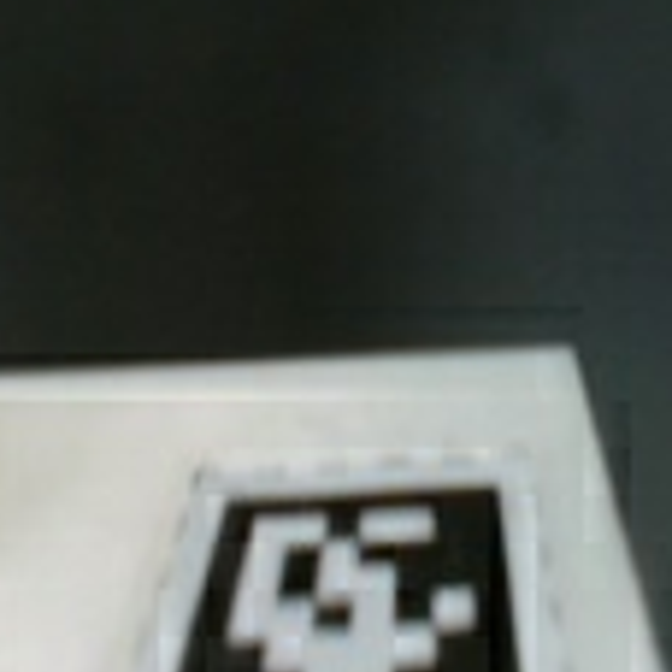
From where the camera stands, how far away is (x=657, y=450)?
0.139 meters

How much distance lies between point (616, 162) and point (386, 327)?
3.7cm

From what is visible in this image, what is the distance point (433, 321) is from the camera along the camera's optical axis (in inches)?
5.40

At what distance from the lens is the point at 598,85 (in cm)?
13.2

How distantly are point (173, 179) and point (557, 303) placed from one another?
0.056m

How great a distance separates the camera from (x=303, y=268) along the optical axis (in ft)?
0.448

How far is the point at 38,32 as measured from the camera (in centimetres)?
13.3

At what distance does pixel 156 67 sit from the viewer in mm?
133

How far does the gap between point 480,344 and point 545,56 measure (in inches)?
1.01

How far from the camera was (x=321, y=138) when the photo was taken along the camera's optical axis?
0.134 meters

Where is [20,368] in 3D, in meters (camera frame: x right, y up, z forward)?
(-0.044, -0.003, 0.140)

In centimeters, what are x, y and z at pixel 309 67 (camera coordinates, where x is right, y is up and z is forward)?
(-0.4, 2.1, 13.2)

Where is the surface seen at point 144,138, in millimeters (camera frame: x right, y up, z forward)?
(-26, 15, 134)

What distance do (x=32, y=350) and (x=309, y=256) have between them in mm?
40

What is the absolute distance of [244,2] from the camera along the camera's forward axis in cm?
13.1

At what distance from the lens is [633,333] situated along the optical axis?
0.449 feet
